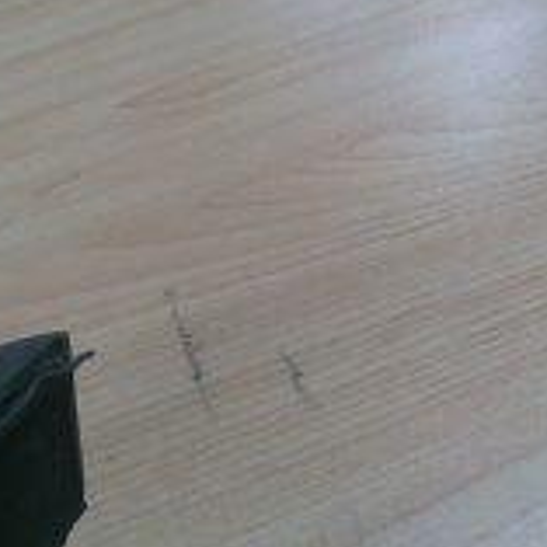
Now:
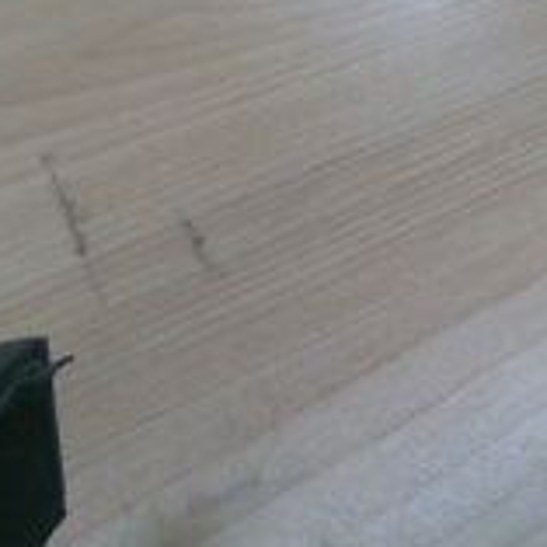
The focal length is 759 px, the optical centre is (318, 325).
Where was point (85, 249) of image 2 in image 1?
[200, 375]
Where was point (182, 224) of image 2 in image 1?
[284, 359]
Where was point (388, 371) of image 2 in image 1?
[459, 499]
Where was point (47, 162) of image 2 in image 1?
[169, 296]
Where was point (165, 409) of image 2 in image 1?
[266, 520]
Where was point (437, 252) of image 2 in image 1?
[502, 396]
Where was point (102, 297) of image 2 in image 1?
[214, 419]
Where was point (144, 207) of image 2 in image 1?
[251, 341]
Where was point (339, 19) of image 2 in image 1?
[420, 186]
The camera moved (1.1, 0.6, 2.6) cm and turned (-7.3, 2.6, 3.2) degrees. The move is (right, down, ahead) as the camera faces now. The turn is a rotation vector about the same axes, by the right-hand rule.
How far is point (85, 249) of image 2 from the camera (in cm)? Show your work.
Same point in image 1: (200, 375)
Lens distortion: small
With the camera's turn undone = (200, 375) rotated by (7.3, -2.6, -3.2) degrees = (165, 286)
Disparity in x = 165 − 85 = 80 px
Pixels from centre = 165 − 318 = -153 px
Depth = (focal length × move right − pixels from centre × move ahead) ÷ disparity = (759 × 1.1 − (-153) × 2.6) ÷ 80 = (834.9 − (-397.8)) ÷ 80 = 1232.7 ÷ 80 = 15.4 cm
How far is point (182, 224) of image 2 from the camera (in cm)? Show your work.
Same point in image 1: (284, 359)
Lens distortion: small
With the camera's turn undone = (284, 359) rotated by (7.3, -2.6, -3.2) degrees = (249, 265)
Disparity in x = 249 − 182 = 67 px
Pixels from centre = 249 − 318 = -69 px
Depth = (focal length × move right − pixels from centre × move ahead) ÷ disparity = (759 × 1.1 − (-69) × 2.6) ÷ 67 = (834.9 − (-179.4)) ÷ 67 = 1014.3 ÷ 67 = 15.1 cm
